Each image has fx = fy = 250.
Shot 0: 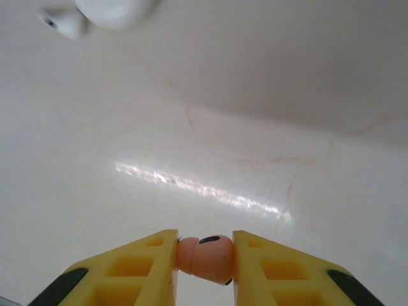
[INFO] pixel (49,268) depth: 228 mm
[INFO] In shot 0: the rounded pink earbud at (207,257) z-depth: 82 mm
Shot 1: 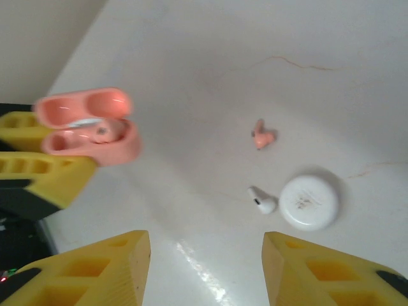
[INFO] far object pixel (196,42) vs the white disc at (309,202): pixel (196,42)
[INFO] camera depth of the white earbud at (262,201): 242 mm
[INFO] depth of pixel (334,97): 244 mm
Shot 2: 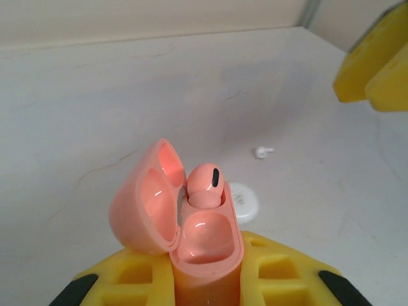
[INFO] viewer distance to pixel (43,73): 380 mm
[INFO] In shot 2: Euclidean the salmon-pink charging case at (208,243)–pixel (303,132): 359 mm
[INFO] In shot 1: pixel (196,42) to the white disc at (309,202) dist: 264 mm
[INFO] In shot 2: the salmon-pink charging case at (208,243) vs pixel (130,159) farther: pixel (130,159)
